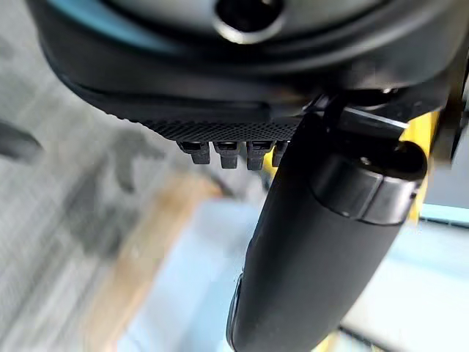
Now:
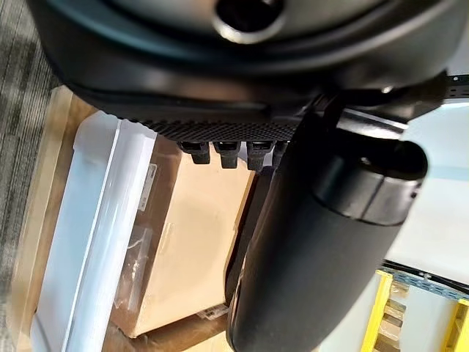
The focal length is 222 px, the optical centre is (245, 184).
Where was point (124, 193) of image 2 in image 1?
hidden
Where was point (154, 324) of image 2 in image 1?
out of view
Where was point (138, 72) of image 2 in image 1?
on the gripper
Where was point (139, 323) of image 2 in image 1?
out of view
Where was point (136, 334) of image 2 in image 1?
out of view
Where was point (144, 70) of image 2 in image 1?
on the gripper
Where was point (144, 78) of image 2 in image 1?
on the gripper
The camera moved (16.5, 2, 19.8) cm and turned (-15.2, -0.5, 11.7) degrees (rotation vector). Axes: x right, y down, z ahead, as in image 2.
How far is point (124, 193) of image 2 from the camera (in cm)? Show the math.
Match in image 1: hidden, so can't triangulate
Estimated depth ≈ 20.0 cm
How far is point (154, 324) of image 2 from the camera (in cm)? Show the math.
Match in image 1: out of view, so can't triangulate
Estimated depth ≈ 33.9 cm
